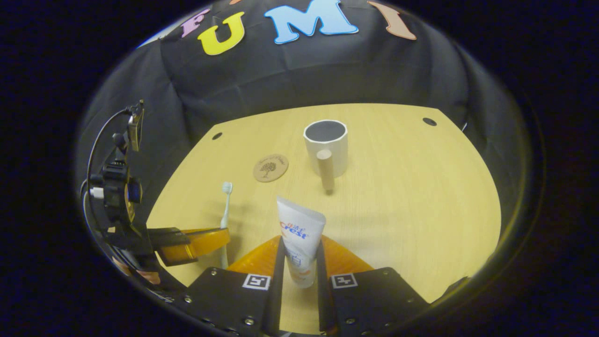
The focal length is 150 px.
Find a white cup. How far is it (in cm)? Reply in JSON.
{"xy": [325, 132], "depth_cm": 28.6}
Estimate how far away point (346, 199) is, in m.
0.256
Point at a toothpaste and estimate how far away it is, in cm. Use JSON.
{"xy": [302, 221], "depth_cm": 10.7}
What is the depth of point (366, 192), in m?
0.253
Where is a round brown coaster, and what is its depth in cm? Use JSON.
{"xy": [271, 166], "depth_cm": 35.5}
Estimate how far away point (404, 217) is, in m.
0.199
